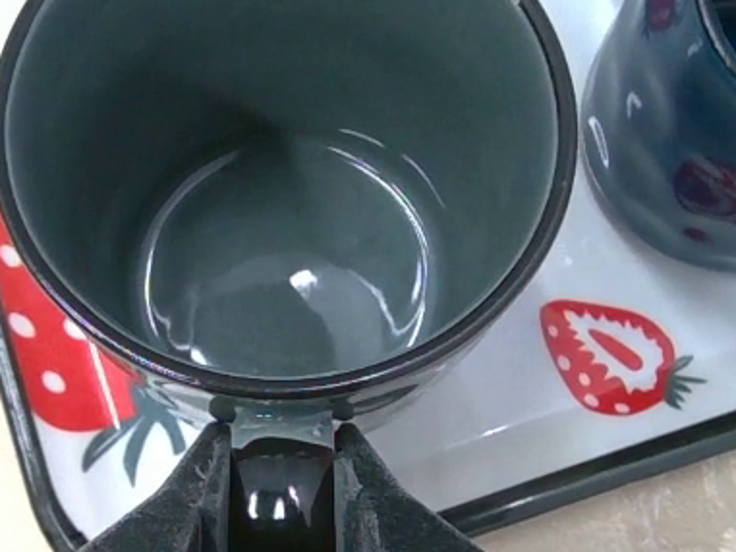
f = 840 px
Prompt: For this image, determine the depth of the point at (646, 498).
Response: 9.0 inches, roughly.

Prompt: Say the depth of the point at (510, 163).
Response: I'd estimate 5.9 inches.

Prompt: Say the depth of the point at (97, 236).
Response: Maybe 6.3 inches.

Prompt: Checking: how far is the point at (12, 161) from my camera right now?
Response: Its depth is about 4.9 inches.

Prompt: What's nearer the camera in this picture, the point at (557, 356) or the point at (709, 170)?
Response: the point at (709, 170)

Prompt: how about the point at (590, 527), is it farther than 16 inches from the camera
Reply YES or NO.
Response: NO

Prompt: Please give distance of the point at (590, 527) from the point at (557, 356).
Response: Straight line: 1.8 inches.

